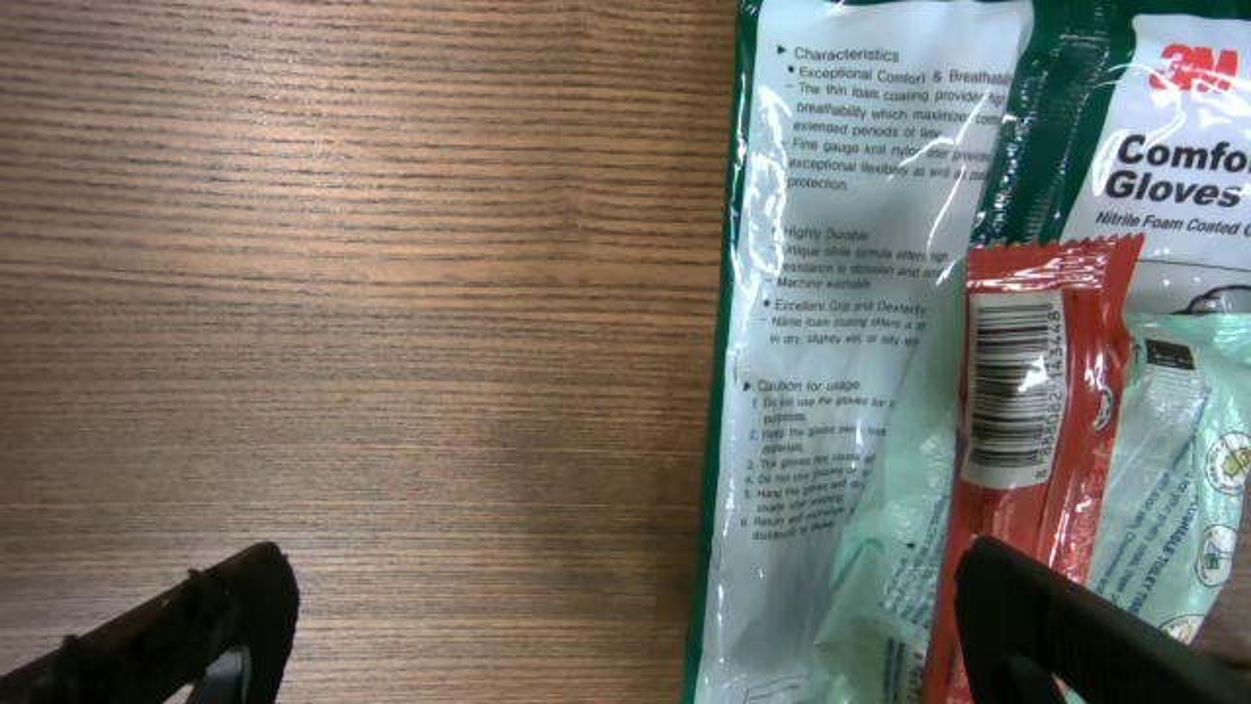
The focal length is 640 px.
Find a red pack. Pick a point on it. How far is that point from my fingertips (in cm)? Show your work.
Where the fingertips would meet: at (622, 578), depth: about 9.5 cm
Red pack: at (1048, 335), depth: about 9.8 cm
Forward = object depth - fingertip depth = 9.8 - 9.5 = 0.3 cm
Right of the fingertips: about 6.7 cm
Down from the fingertips: about -3.7 cm
Distance = sqrt(forward^2 + right^2 + down^2) = sqrt(0.3^2 + 6.7^2 + (-3.7)^2) = 7.7 cm
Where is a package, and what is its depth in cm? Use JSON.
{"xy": [874, 79], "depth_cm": 12.3}
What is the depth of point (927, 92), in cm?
12.4
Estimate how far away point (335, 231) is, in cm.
14.0
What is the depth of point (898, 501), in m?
0.130
